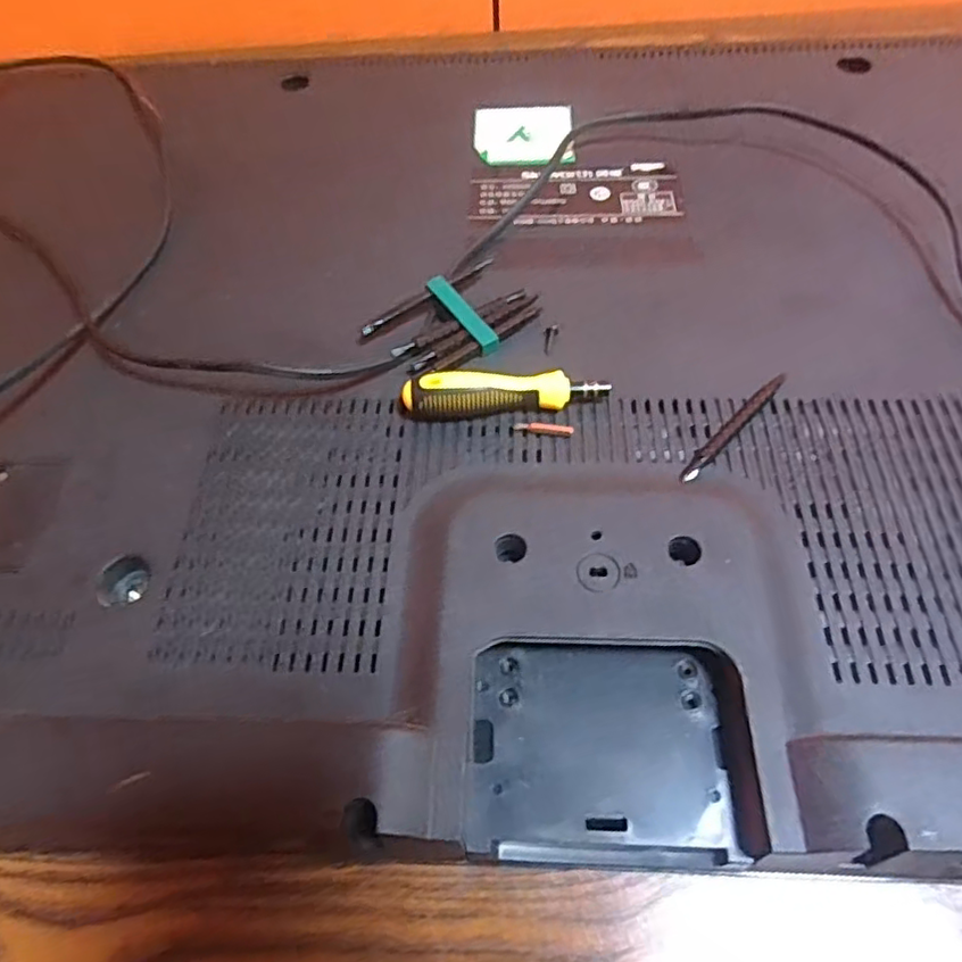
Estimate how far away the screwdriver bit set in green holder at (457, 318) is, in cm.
35.3
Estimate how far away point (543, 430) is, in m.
0.320
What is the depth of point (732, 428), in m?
0.312
